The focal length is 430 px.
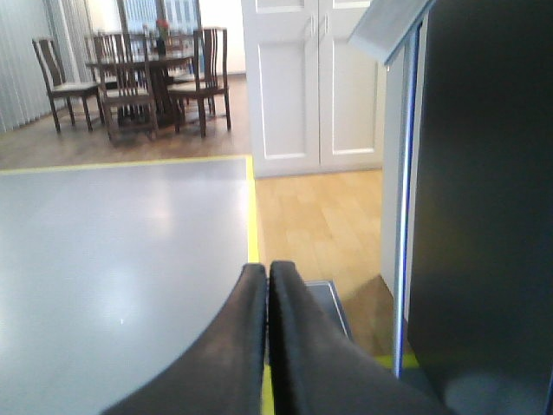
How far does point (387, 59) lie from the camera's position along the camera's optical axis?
665 millimetres

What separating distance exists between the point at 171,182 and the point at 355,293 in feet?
5.432

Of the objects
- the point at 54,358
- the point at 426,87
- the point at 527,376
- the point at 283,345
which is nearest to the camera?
the point at 283,345

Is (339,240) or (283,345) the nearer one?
(283,345)

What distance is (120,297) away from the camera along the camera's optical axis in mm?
1738

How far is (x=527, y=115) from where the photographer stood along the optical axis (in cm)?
73.4

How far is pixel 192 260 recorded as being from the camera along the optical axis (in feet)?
6.410

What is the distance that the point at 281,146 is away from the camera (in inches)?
121.58

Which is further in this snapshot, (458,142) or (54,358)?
(54,358)

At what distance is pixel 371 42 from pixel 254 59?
2202 millimetres

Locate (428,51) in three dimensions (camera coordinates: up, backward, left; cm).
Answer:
(38.9, -106.8, -37.9)

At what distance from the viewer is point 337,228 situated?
2.282 m

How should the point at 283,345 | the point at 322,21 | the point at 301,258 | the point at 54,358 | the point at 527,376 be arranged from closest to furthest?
the point at 283,345, the point at 527,376, the point at 54,358, the point at 301,258, the point at 322,21

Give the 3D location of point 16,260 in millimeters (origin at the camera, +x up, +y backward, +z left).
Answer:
(-260, -2077, 1270)

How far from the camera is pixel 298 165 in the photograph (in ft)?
10.324

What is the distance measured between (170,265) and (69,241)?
66.8cm

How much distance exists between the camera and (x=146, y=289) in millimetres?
1778

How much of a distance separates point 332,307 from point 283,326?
1.577m

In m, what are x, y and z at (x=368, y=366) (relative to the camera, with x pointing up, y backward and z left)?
(-0.026, -0.072, -0.015)

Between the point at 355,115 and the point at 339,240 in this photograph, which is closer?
the point at 339,240

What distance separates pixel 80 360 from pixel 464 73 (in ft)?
4.635

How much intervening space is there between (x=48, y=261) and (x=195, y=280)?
0.784m

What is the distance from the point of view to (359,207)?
8.215 feet
